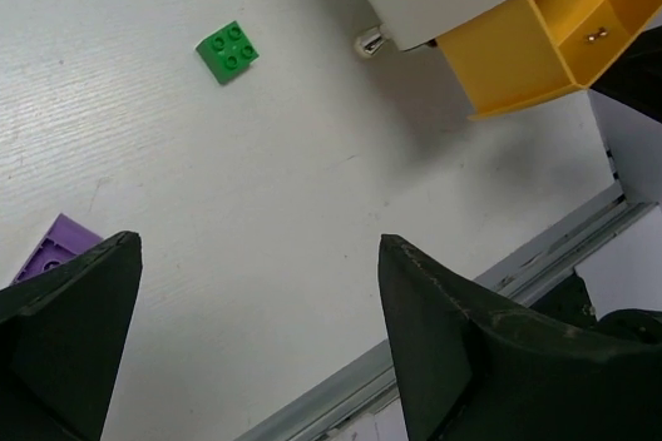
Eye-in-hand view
- State which way the purple brick @ <60, 247> must move sideways for it to be horizontally centred in the photo.
- Right
- Is the end effector positioned to the left of the green brick @ <228, 53>? Reply YES or NO.
- NO
- Moving the green brick @ <228, 53> toward the purple brick @ <60, 247>: up or down, as seen in the picture?
- Down
